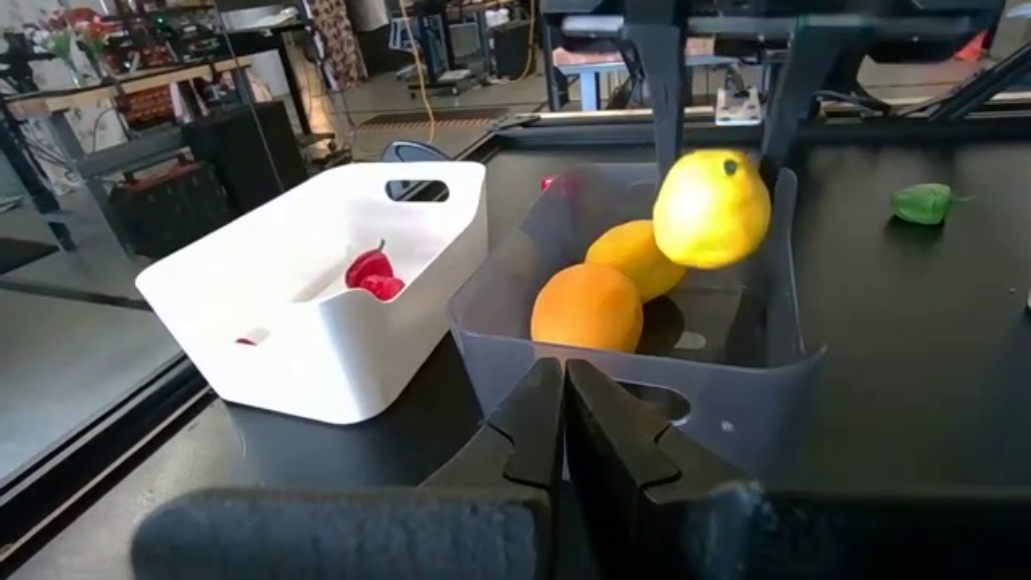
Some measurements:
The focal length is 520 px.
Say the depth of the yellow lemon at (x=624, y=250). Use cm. 30.4 cm
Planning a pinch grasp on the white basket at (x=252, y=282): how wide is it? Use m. 0.193 m
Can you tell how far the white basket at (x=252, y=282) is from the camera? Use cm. 34.8 cm
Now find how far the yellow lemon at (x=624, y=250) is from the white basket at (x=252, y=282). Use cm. 24.4 cm
